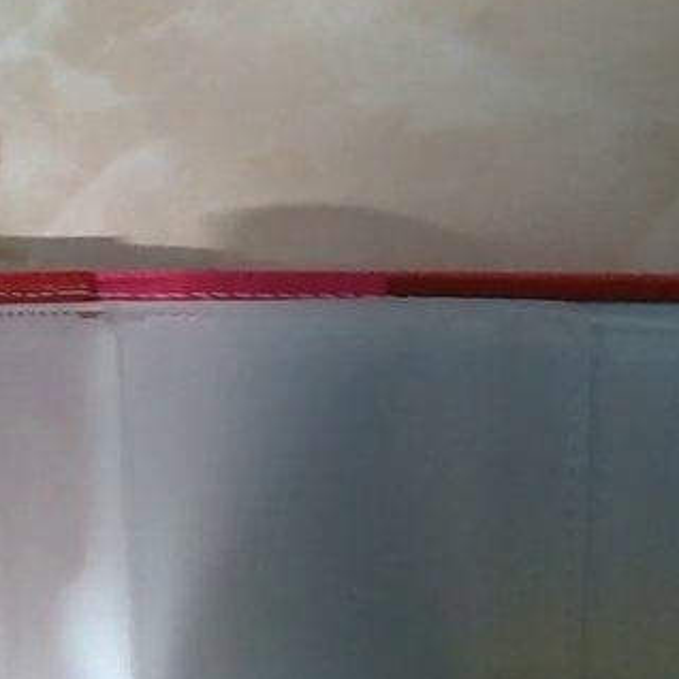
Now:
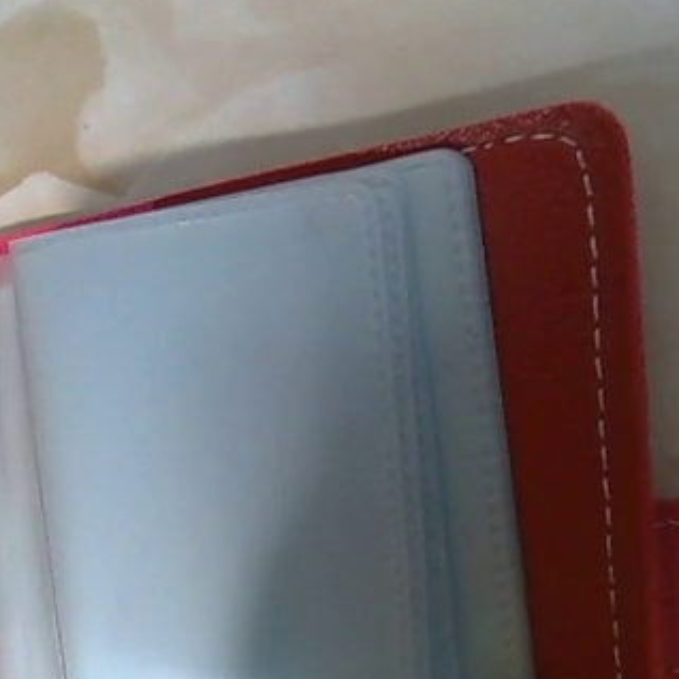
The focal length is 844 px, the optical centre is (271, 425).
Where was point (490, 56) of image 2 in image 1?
[316, 115]
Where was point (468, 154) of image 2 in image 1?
moved
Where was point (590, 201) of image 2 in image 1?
moved
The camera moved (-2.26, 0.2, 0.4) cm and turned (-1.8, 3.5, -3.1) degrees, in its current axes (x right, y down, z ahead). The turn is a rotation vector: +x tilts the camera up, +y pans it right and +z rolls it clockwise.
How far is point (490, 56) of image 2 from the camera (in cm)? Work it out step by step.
Match in image 1: (316, 115)
Lens distortion: small
Corrected for the turn = (316, 115) rotated by (1.8, -3.5, 3.1) degrees = (282, 87)
Parallax in x = 282 − 490 = -208 px
Pixels from centre = 282 − 271 = 11 px
Depth = (focal length × move right − pixels from centre × move ahead) / parallax = (844 × (-2.26) − 11 × 0.4) / (-208) = (-1907.44 − 4.4) / (-208) = -1911.84 / (-208) = 9.2 cm
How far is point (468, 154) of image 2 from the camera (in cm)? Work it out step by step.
Match in image 1: it moved, so can't triangulate
Depth ≈ 9.0 cm
